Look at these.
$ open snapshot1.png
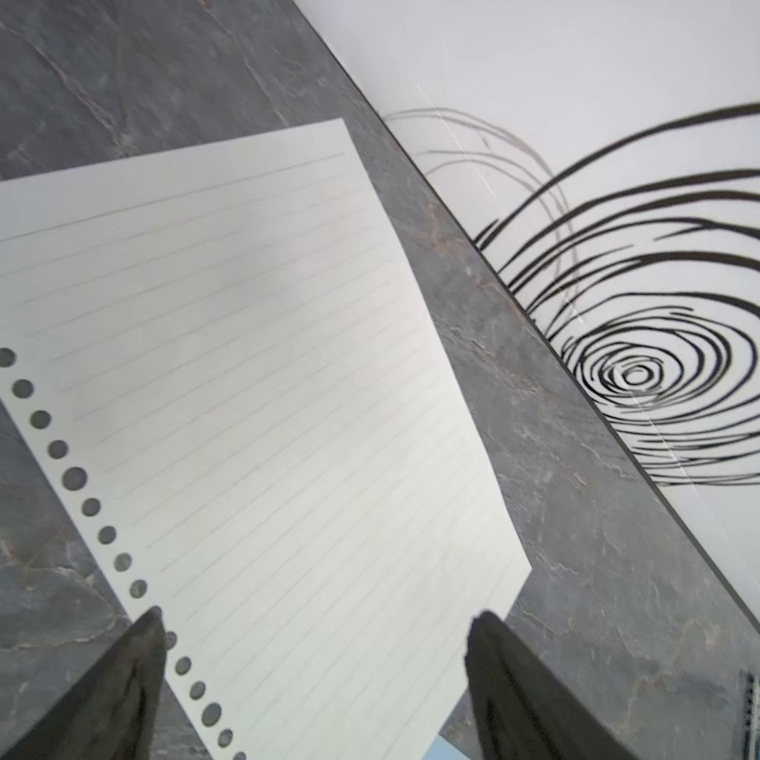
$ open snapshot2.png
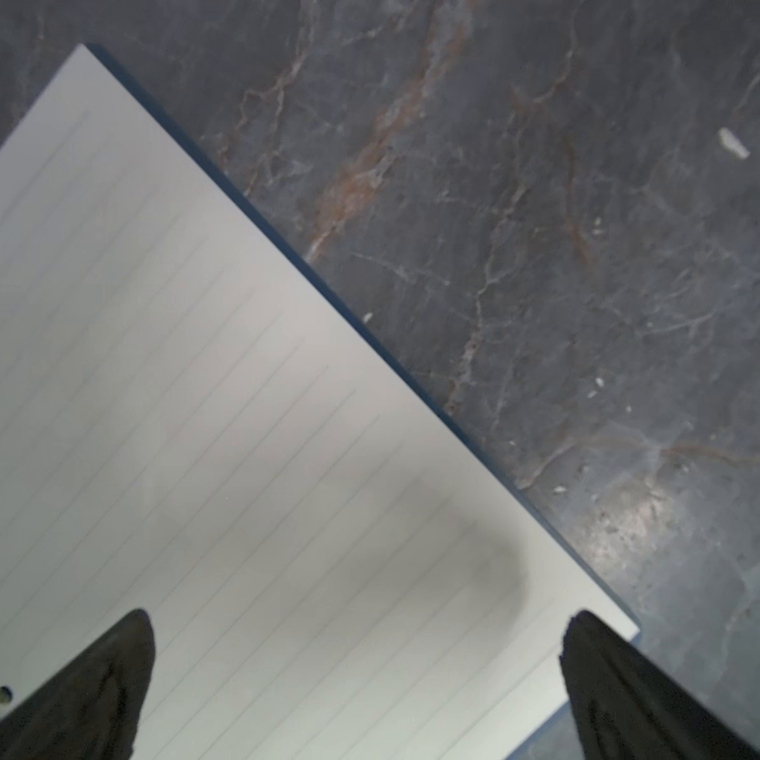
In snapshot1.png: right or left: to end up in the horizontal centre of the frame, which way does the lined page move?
right

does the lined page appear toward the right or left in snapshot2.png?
left

